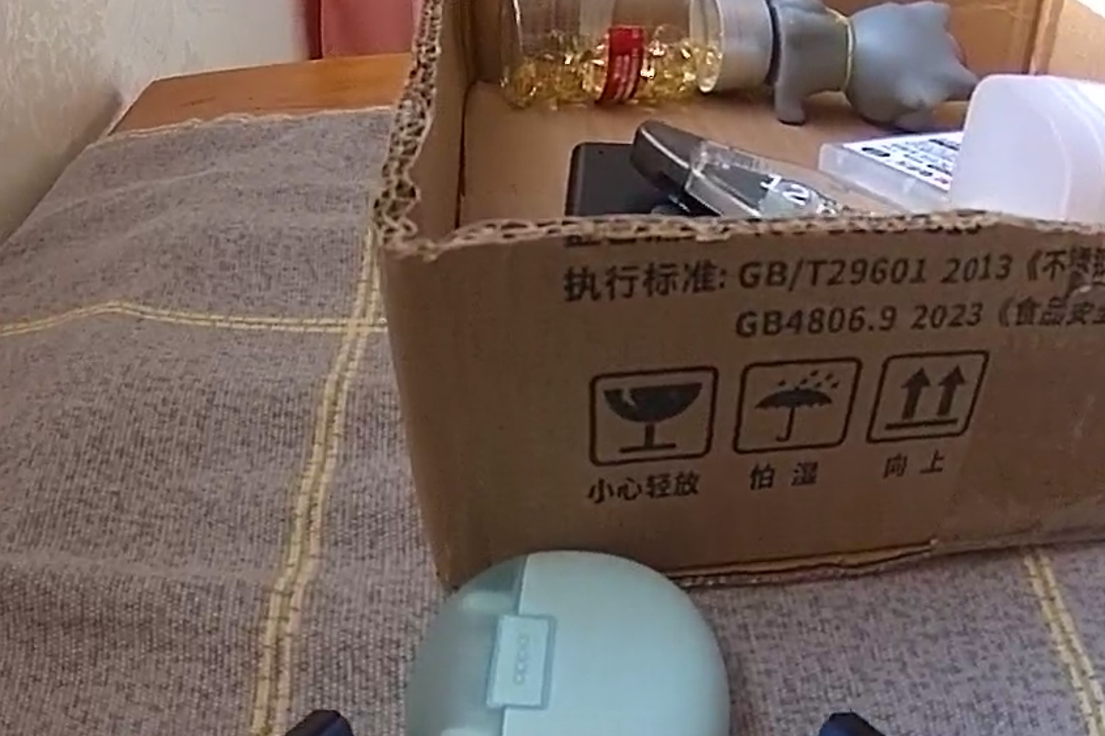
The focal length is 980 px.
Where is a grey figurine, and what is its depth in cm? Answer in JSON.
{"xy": [875, 41], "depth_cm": 29.9}
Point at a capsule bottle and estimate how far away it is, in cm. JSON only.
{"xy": [613, 41], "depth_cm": 29.7}
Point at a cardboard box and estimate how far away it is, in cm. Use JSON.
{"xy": [927, 407], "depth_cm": 16.0}
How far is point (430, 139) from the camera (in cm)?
17.0
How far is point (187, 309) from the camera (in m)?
0.246
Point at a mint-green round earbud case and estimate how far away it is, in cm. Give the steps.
Position in the image: (568, 714)
Endpoints: (404, 716), (730, 716)
Size in pixels = 730 - 404 = 326 px
Real size ~ 5.0 cm
Depth = focal length * real size / size in pixels = 980 * 5.0 / 326 = 15.0 cm
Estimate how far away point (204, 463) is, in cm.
20.5
